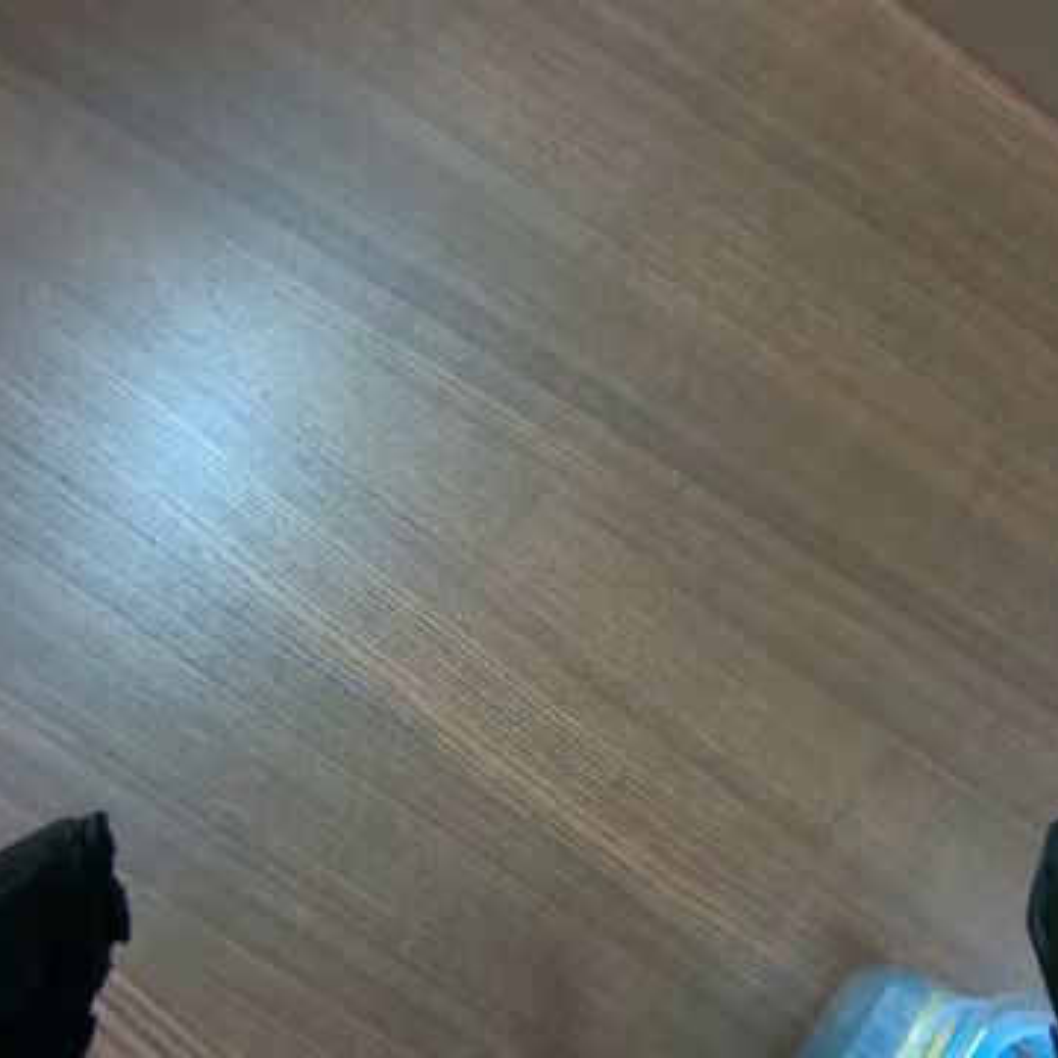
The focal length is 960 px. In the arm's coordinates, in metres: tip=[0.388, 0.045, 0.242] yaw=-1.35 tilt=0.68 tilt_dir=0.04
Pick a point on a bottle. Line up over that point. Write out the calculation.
Bottle: pixel (894, 1015)
Going straight down, the gripper lands at: (477, 775)
Gap right in the image: about 0.151 m
Gap up in the image: about -0.082 m
Image right, in the arm's axes = (cos(yaw), sin(yaw)) = (cos(-1.35), sin(-1.35)) = (0.219, -0.976)
Image up, in the arm's axes = (-sin(yaw), cos(yaw)) = (0.976, 0.219)
Move = gap right * image right + gap up * image up = 0.151 * (0.219, -0.976) + (-0.082) * (0.976, 0.219) = (-0.047, -0.165) m
Target = tip + move = (0.388, 0.045) + (-0.047, -0.165) = (0.341, -0.120) m
Length of the move = sqrt((-0.047)^2 + (-0.165)^2) = 0.172 m
Lined up before the move (within 0.02 m)? 0.172 >= 0.02, so no
